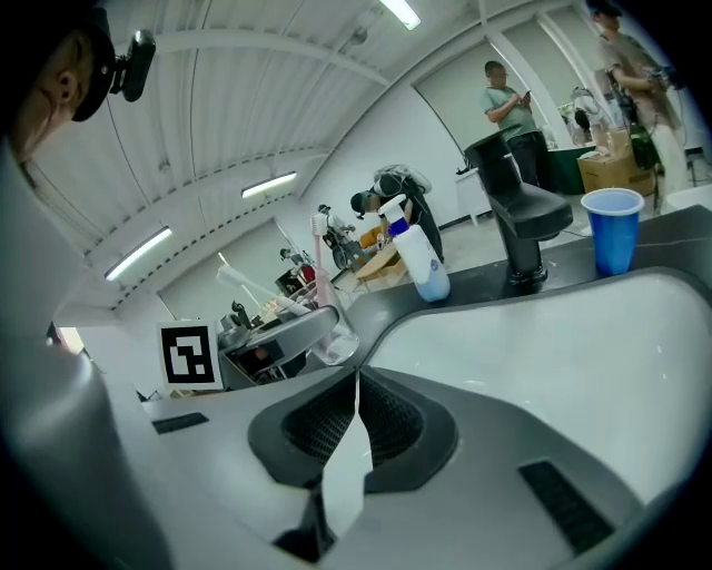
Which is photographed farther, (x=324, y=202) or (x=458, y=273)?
(x=324, y=202)

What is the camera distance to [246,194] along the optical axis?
91.67 inches

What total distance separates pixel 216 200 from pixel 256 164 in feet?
3.39

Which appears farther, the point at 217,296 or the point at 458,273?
the point at 217,296

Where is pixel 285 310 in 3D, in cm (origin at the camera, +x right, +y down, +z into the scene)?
(-8.1, 3.0, 17.8)

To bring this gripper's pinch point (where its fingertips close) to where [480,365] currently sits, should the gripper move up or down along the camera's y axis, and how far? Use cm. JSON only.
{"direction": "down", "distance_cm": 3.3}

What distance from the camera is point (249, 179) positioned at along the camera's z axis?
2567 mm

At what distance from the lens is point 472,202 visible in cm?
209.7

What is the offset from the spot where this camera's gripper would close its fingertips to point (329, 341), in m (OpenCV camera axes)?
(-0.030, 0.024, 0.109)

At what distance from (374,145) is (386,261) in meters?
2.67

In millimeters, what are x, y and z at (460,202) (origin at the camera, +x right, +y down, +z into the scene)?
(1849, -1473, 2589)

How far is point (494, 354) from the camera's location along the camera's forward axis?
0.14 m

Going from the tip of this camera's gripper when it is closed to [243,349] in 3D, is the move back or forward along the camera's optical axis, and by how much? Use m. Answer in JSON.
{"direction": "forward", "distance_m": 0.029}

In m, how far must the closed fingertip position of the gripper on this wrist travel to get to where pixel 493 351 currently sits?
0.16

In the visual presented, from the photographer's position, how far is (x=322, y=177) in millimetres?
3873

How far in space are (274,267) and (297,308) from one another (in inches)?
177.32

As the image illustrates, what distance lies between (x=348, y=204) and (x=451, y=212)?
2386mm

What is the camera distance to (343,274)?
484.6 centimetres

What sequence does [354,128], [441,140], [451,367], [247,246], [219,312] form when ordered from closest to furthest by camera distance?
[451,367], [441,140], [354,128], [219,312], [247,246]

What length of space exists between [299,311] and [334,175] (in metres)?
4.42

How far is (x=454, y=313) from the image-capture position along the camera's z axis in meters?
0.23

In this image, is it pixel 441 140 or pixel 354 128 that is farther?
pixel 354 128

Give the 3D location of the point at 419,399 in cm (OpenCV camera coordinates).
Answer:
(3.2, 5.9, 7.3)

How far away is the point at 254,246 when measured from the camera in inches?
152.28

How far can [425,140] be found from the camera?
2.29 m

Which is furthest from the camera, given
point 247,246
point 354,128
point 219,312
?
point 247,246

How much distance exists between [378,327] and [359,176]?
392.3 cm
